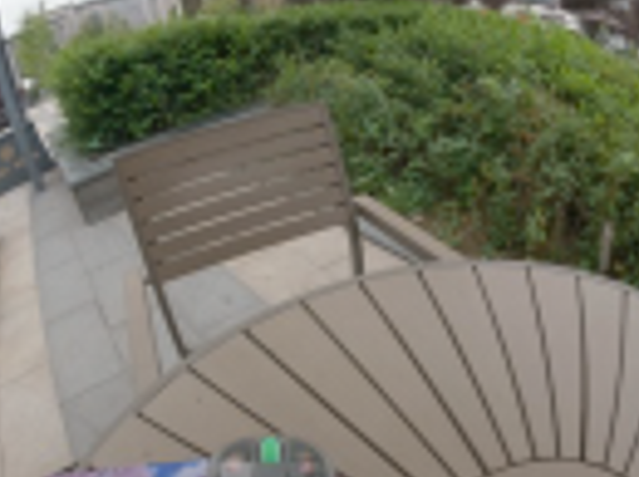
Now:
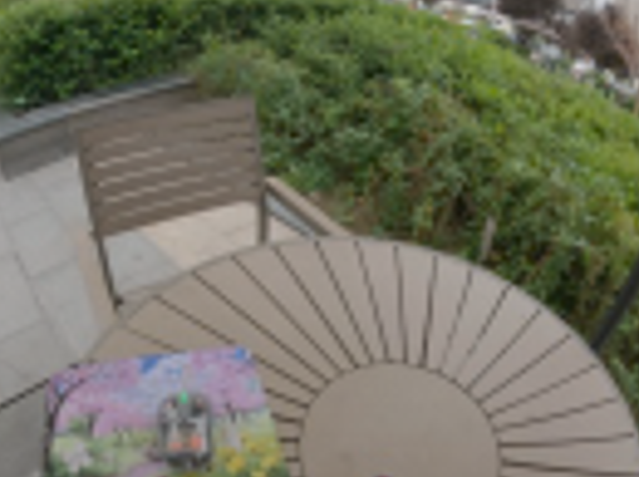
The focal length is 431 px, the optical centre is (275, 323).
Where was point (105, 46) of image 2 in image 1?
[176, 81]
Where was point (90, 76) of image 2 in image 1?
[165, 112]
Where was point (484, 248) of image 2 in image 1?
[603, 258]
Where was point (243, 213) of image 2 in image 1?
[338, 241]
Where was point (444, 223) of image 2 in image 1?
[559, 234]
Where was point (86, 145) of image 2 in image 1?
[130, 174]
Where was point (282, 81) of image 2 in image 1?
[364, 95]
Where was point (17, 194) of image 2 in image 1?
[100, 238]
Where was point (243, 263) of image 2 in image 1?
[316, 309]
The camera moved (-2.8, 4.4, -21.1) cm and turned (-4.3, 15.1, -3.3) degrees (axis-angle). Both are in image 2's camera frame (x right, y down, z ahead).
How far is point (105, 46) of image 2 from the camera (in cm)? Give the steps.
Match in image 1: (176, 81)
Lens distortion: too large to triangulate
Depth by eye ≈ 263.9 cm
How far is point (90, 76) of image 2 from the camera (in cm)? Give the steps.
Match in image 1: (165, 112)
Lens distortion: too large to triangulate
Depth by eye ≈ 272.1 cm
